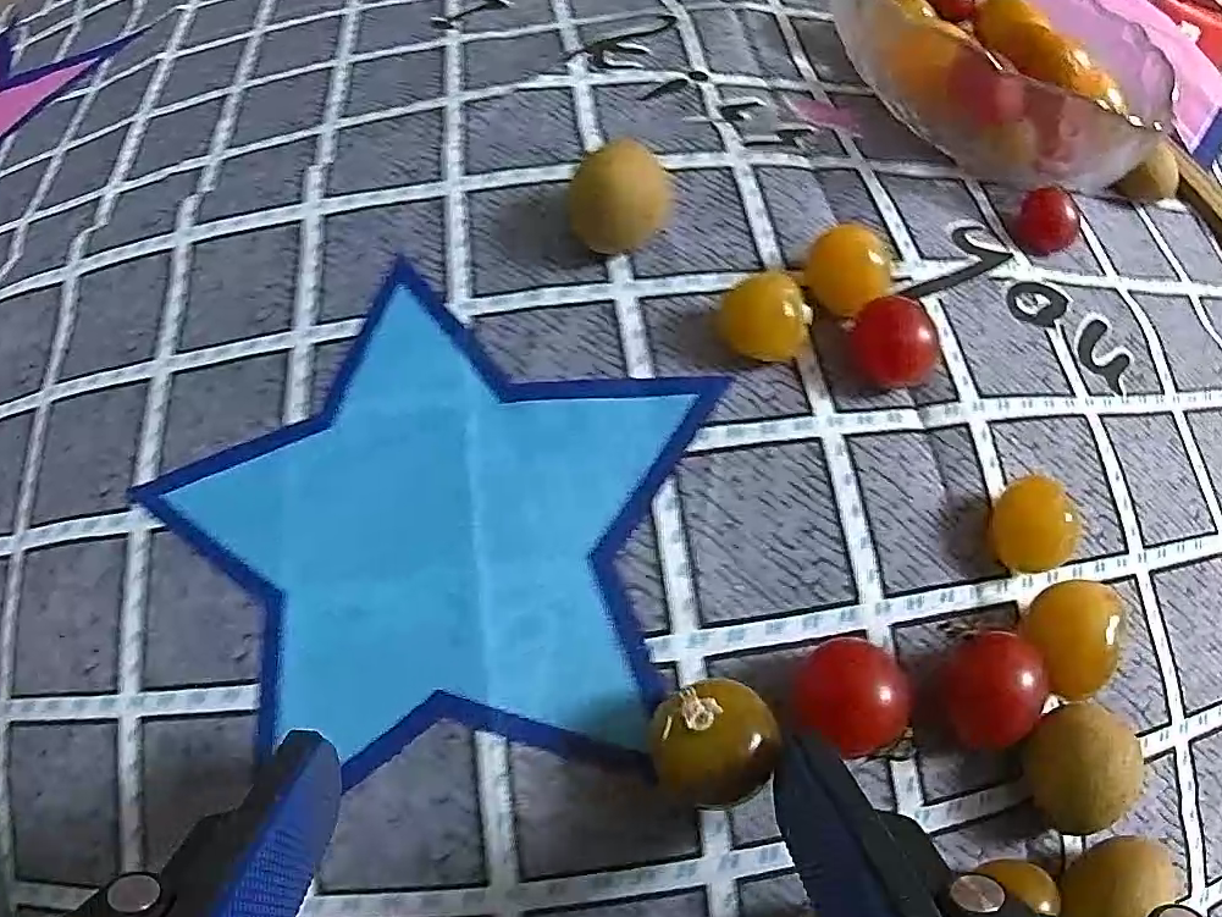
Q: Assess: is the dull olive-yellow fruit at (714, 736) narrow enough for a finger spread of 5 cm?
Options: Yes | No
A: Yes
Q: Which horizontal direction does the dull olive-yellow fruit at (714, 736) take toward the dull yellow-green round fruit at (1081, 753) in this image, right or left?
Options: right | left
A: right
